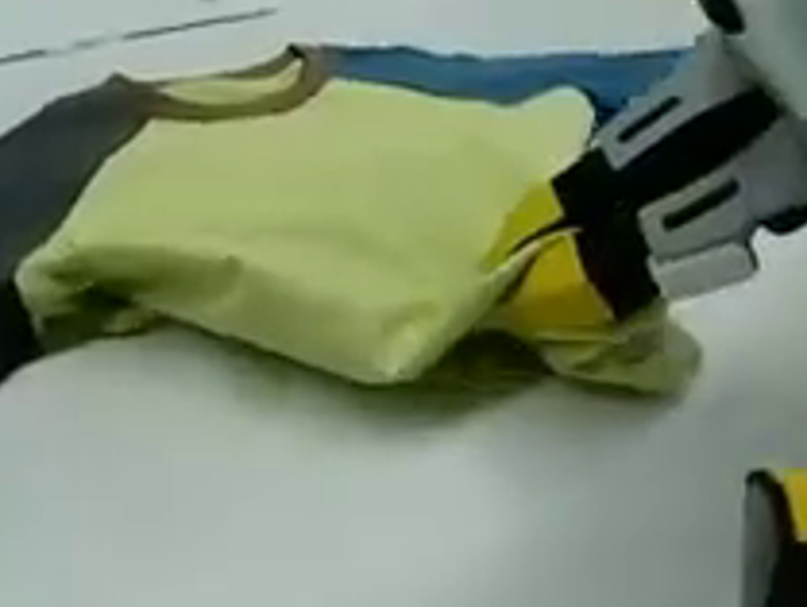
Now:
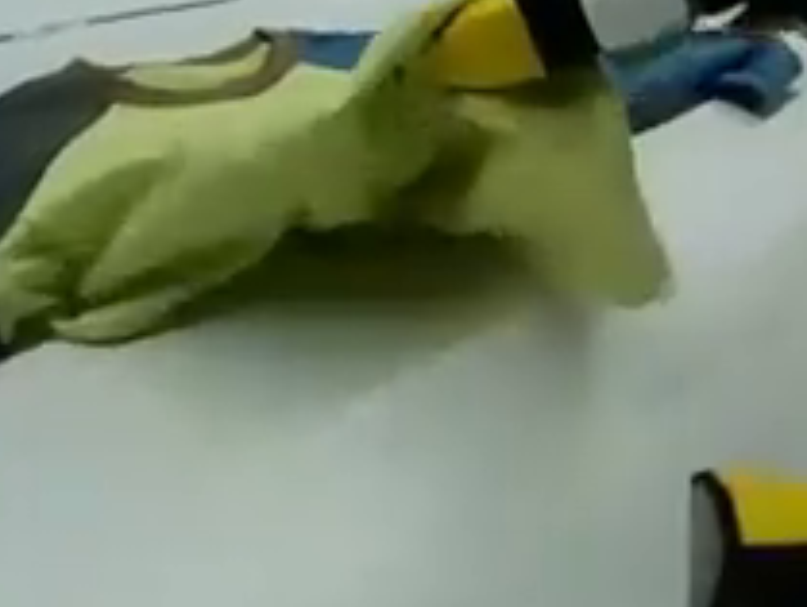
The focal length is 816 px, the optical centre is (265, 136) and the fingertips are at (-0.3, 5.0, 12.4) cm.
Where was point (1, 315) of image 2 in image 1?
[40, 327]
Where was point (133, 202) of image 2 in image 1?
[170, 217]
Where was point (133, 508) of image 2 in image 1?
[165, 516]
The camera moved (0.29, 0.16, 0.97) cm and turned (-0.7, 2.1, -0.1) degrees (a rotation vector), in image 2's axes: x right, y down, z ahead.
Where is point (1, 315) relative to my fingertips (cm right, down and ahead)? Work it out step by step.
Same point in image 1: (40, 327)
Lens distortion: too large to triangulate
Depth by eye ≈ 26.3 cm
Right of the camera ≈ -9.0 cm
Down from the camera ≈ 6.1 cm
Offset = (right, down, depth) − fingertips = (-9.0, 6.1, 26.3) − (-0.3, 5.0, 12.4) = (-8.7, 1.1, 13.9) cm
Between the fingers? no
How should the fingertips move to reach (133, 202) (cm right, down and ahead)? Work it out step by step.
Same point in image 1: (170, 217)
Lens distortion: small
With the camera's turn undone = (170, 217) rotated by (0.7, -2.1, 0.1) degrees = (140, 207)
Parallax in x = 140 − 133 = 7 px, too small to triangulate
Depth by eye ≈ 27.6 cm
Right of the camera = (x − centre x) × depth ÷ focal length = (133 − 265) × 27.6 ÷ 816 = -4.5 cm
Down from the camera = (y − centre y) × depth ÷ focal length = (202 − 136) × 27.6 ÷ 816 = 2.2 cm
Offset = (right, down, depth) − fingertips = (-4.5, 2.2, 27.6) − (-0.3, 5.0, 12.4) = (-4.2, -2.8, 15.2) cm
Between the fingers? no
